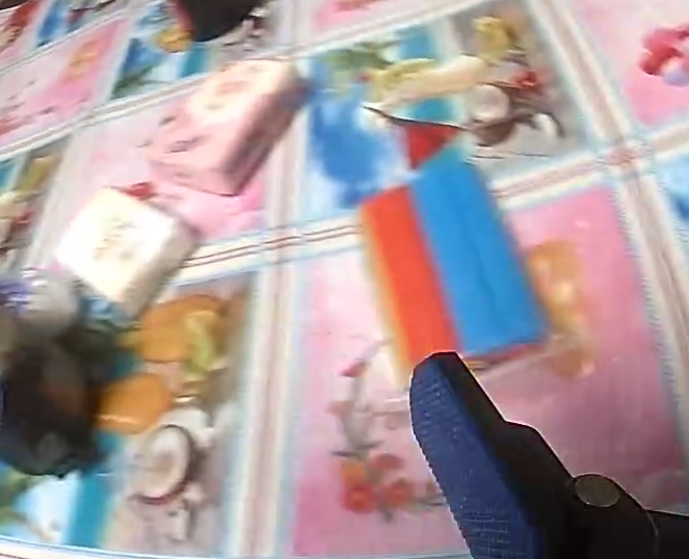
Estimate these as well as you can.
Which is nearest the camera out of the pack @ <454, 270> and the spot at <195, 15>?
The pack @ <454, 270>.
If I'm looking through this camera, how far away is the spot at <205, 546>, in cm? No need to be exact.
22 cm.
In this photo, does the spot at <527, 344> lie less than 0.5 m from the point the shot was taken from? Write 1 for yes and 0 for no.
1
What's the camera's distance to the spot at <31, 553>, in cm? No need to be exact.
23 cm.
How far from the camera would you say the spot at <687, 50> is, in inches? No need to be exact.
11 in.
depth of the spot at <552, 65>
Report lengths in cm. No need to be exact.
30 cm.
